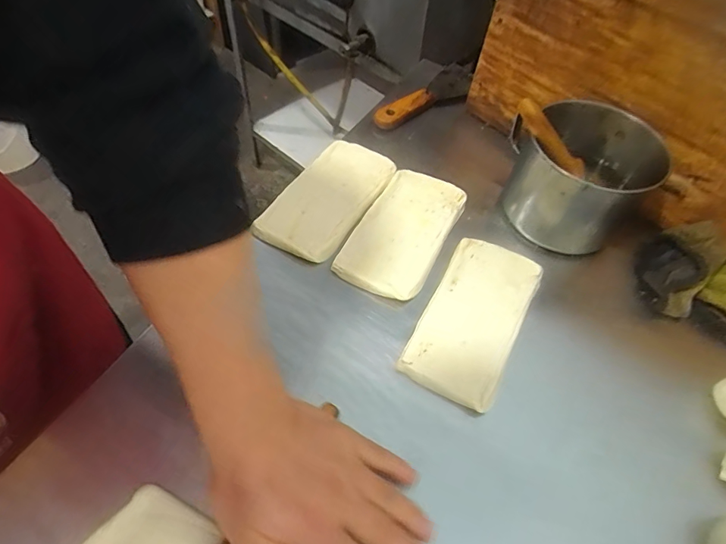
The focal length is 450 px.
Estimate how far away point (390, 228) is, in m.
0.492
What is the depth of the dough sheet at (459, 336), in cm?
44.4
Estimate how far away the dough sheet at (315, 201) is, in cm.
51.7
